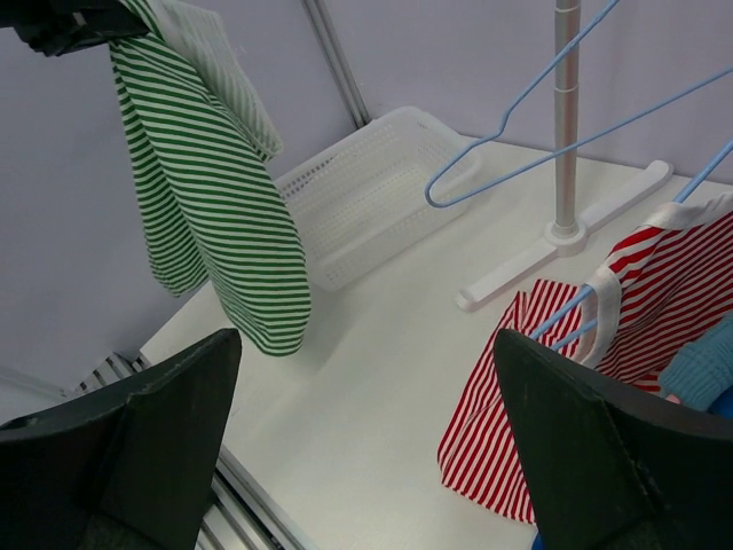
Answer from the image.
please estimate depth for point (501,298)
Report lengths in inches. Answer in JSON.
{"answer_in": 24.9}
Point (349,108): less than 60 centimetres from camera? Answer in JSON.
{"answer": false}
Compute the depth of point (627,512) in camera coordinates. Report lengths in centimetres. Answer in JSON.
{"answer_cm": 7.3}
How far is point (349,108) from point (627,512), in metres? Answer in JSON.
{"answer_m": 1.053}
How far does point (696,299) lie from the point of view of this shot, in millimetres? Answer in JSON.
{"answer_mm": 269}
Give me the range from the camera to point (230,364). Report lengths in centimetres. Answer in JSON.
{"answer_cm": 13.9}
